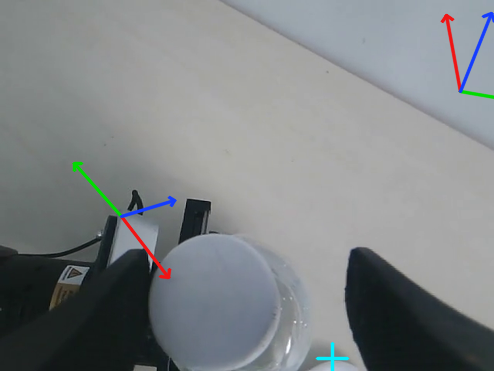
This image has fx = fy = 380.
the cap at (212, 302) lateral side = left
